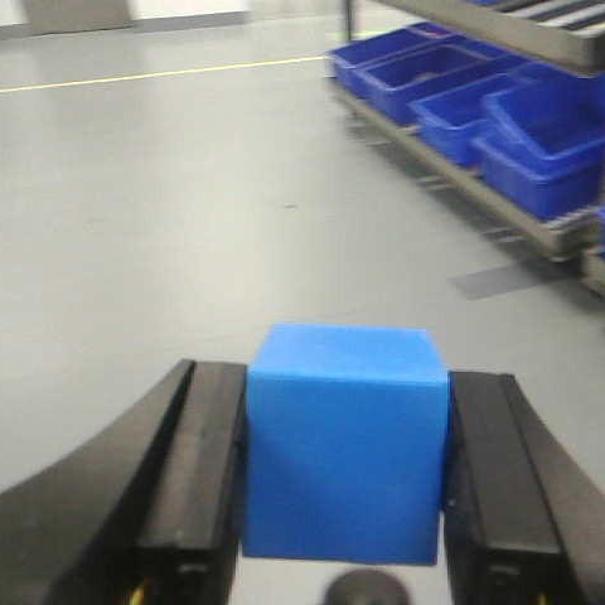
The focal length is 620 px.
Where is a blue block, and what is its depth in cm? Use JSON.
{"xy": [342, 441], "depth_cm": 11.1}
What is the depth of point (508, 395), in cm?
11.5
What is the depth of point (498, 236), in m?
2.130
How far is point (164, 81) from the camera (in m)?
3.785
